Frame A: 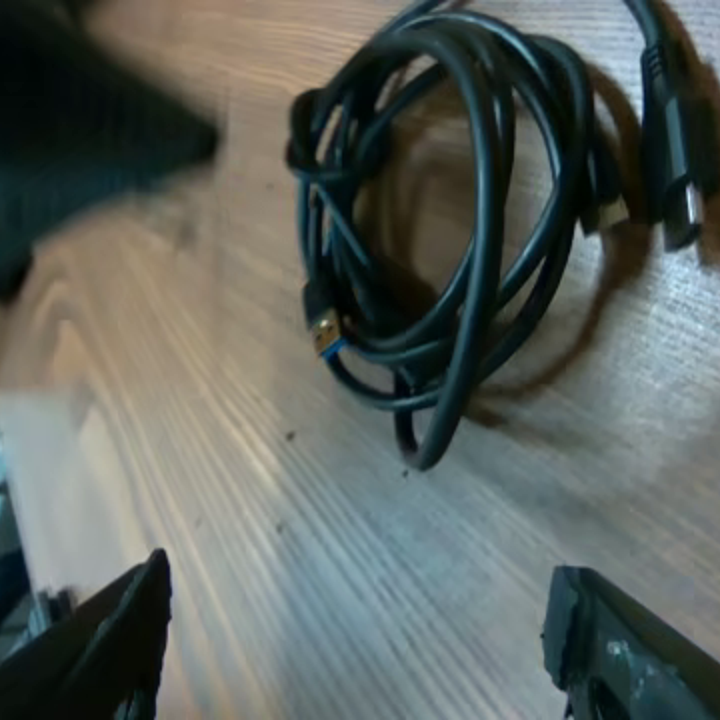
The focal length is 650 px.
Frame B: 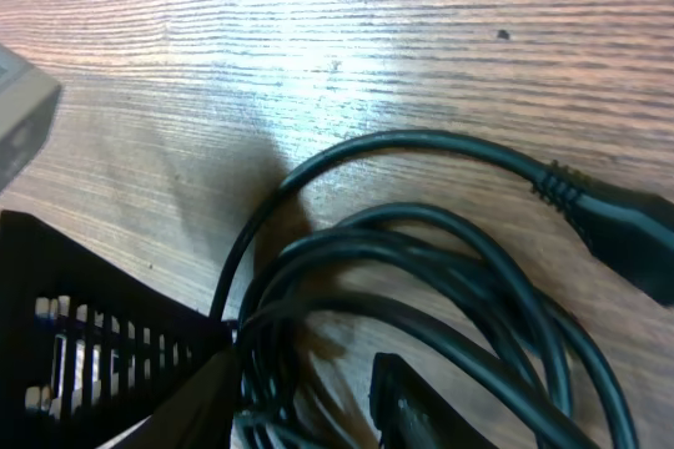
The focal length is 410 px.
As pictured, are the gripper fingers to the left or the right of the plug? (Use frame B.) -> left
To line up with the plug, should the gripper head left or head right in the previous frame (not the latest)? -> right
